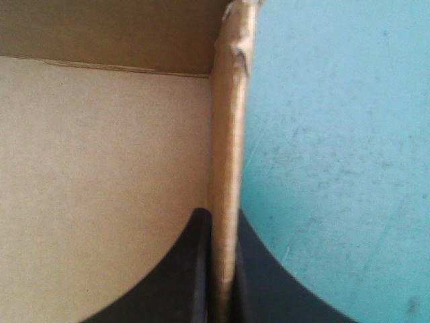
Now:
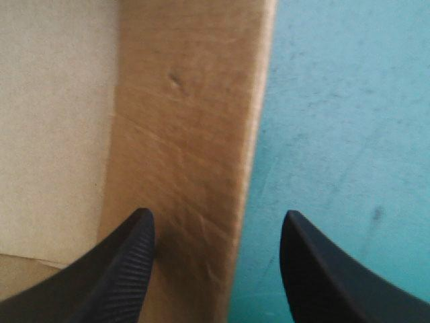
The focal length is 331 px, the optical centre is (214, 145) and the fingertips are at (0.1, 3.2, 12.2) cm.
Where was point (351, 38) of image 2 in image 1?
[358, 108]
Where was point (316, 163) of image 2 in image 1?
[334, 250]
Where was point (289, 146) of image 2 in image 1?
[302, 233]
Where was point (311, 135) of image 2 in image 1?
[325, 218]
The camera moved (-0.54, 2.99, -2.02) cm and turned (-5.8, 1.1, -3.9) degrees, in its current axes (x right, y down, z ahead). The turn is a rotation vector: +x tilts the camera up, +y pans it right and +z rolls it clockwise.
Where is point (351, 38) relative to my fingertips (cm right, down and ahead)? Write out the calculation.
Same point in image 1: (358, 108)
Lens distortion: small
Corrected for the turn = (358, 108) rotated by (5.8, -1.1, 3.9) degrees = (356, 84)
Disparity in y = 84 − 38 = 46 px
Pixels from centre = 84 − 145 = -61 px
Depth = (focal length × move down − pixels from centre × move ahead) ÷ disparity = (331 × 2.99 − (-61) × (-2.02)) ÷ 46 = (989.69 − 123.22) ÷ 46 = 866.47 ÷ 46 = 18.8 cm
Right of the camera = (x − centre x) × depth ÷ focal length = (351 − 214) × 18.8 ÷ 331 = 7.8 cm
Down from the camera = (y − centre y) × depth ÷ focal length = (38 − 145) × 18.8 ÷ 331 = -6.1 cm
Offset = (right, down, depth) − fingertips = (7.8, -6.1, 18.8) − (0.1, 3.2, 12.2) = (7.7, -9.3, 6.6) cm
Would closing now pinch that exact spot? no
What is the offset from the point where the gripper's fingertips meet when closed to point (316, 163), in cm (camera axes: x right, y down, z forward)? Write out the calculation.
Same point in image 1: (334, 250)
Lens distortion: small
Corrected for the turn = (334, 250) rotated by (5.8, -1.1, 3.9) degrees = (318, 221)
Disparity in y = 221 − 163 = 58 px
Pixels from centre = 221 − 145 = 76 px
Depth = (focal length × move down − pixels from centre × move ahead) ÷ disparity = (331 × 2.99 − 76 × (-2.02)) ÷ 58 = (989.69 − (-153.52)) ÷ 58 = 1143.21 ÷ 58 = 19.7 cm
Right of the camera = (x − centre x) × depth ÷ focal length = (316 − 214) × 19.7 ÷ 331 = 6.1 cm
Down from the camera = (y − centre y) × depth ÷ focal length = (163 − 145) × 19.7 ÷ 331 = 1.1 cm
Offset = (right, down, depth) − fingertips = (6.1, 1.1, 19.7) − (0.1, 3.2, 12.2) = (6.0, -2.1, 7.5) cm
Would closing now pinch that exact spot? no
